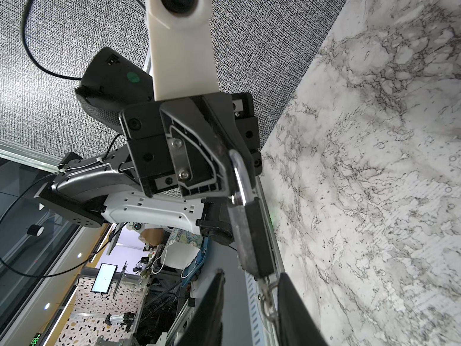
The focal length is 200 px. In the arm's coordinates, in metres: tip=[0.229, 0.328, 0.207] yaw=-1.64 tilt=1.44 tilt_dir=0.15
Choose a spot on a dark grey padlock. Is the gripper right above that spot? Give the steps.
Dark grey padlock: at (253, 237)
Going straight down, the gripper lands at: (455, 333)
Offset right in the image ~ 0.026 m, after correcting for the viewing angle (in raw pixels, the point is left of the landing spot)
Offset up in the image ~ 0.005 m
Image right, in the arm's axes = (cos(yaw), sin(yaw)) = (cos(-1.64), sin(-1.64)) = (-0.069, -0.998)
Image up, in the arm's axes = (-sin(yaw), cos(yaw)) = (0.998, -0.069)
Move = offset right * image right + offset up * image up = 0.026 * (-0.069, -0.998) + 0.005 * (0.998, -0.069) = (0.003, -0.026) m
Goal = tip + move = (0.229, 0.328) + (0.003, -0.026) = (0.232, 0.302) m
Distance to move = sqrt(0.003**2 + (-0.026)**2) = 0.026 m
Lined up (within 0.02 m)? 0.026 >= 0.02, so no
